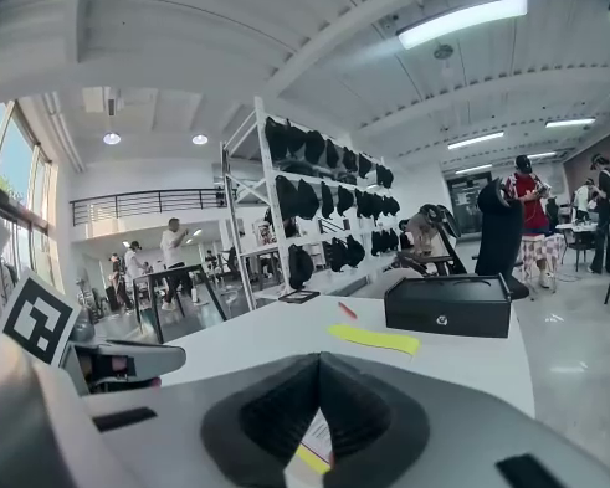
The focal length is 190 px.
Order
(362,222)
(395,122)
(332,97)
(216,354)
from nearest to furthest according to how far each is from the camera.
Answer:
(216,354), (362,222), (332,97), (395,122)

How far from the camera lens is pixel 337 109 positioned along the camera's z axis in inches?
98.25

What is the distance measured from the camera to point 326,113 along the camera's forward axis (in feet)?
8.136

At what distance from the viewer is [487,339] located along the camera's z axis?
8.12 inches

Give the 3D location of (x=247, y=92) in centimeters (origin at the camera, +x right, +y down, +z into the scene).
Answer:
(-61.8, -160.1, 167.7)

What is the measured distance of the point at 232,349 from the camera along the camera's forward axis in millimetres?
404

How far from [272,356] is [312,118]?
108.85 inches

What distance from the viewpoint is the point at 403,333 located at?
1.033 ft

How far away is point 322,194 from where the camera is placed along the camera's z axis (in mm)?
1293

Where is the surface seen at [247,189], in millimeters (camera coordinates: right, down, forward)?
(-385, -369, 1230)

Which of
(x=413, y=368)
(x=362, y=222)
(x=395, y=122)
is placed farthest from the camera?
(x=395, y=122)

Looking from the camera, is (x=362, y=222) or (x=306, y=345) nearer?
(x=306, y=345)

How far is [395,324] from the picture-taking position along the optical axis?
34.2cm

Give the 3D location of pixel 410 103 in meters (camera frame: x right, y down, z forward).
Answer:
(1.614, -2.276, 2.357)

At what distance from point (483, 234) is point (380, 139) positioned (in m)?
3.343

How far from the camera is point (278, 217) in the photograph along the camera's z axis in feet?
3.452

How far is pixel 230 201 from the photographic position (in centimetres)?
145.7

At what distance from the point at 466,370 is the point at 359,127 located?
3.738 meters

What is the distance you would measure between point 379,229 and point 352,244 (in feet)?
2.140

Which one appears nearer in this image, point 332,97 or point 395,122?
point 332,97

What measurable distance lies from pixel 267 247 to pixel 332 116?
253.1 cm

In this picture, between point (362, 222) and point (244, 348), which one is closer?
point (244, 348)

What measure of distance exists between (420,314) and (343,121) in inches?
131.51
